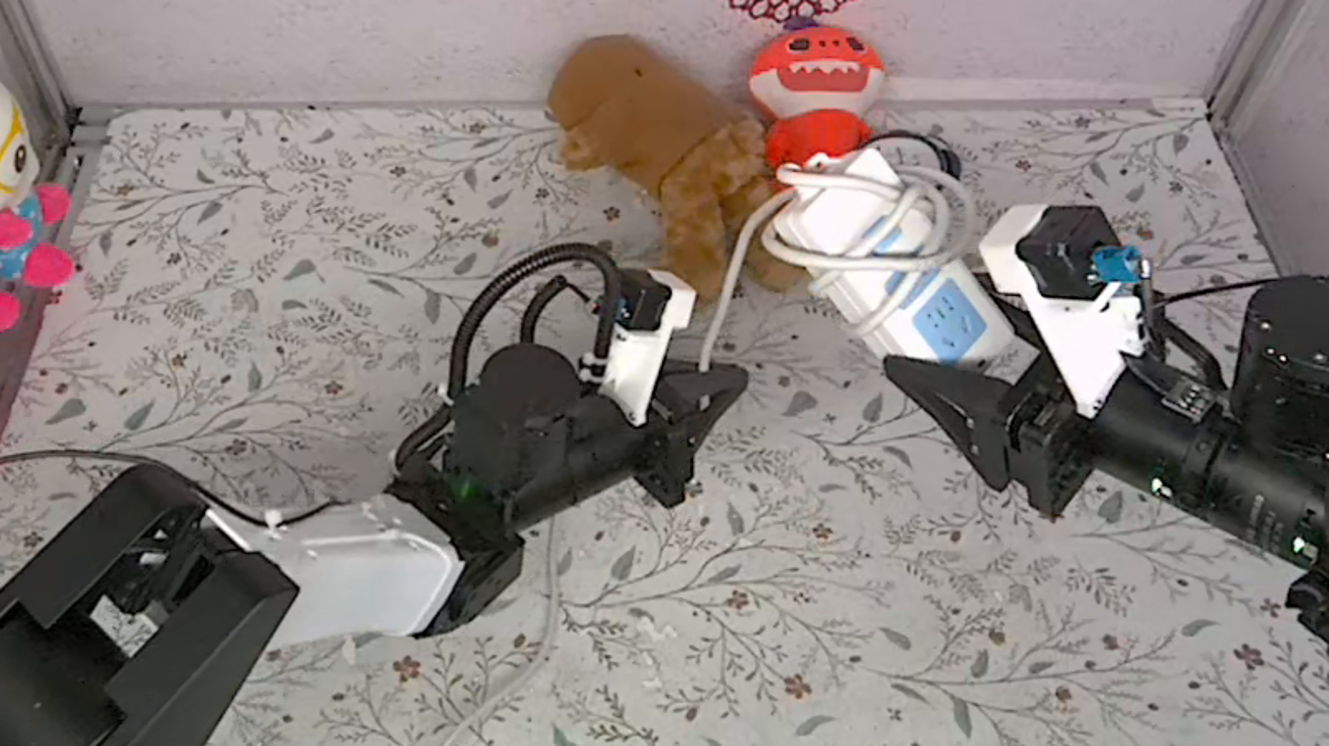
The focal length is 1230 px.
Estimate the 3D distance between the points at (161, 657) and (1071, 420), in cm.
39.0
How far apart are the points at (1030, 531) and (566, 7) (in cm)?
62.8
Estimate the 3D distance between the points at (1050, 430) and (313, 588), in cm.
32.9
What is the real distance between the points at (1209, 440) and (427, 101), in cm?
88.2
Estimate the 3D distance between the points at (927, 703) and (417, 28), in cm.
74.7
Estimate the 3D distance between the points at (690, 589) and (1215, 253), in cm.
59.4
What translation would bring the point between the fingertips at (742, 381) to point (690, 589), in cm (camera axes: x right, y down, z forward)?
-2.9, 16.5, 7.4
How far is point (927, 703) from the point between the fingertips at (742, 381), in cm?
27.0
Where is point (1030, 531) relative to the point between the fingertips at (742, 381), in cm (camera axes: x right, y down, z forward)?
23.6, 12.9, 10.4
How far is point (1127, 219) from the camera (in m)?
1.15
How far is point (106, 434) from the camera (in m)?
1.00
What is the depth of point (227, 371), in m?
1.05
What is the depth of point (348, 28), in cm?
120.5
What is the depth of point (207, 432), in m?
1.01
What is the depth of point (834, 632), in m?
0.90
